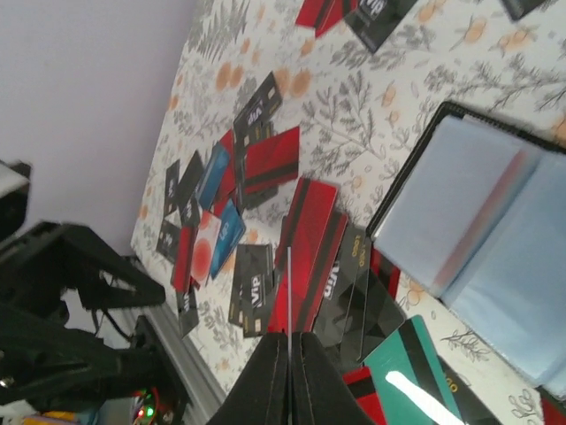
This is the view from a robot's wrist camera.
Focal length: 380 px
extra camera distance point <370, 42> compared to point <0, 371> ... 9.9cm
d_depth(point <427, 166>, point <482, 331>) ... 4.3cm
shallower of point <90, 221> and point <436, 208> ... point <436, 208>
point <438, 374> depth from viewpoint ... 21.9cm
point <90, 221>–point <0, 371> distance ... 54.8cm
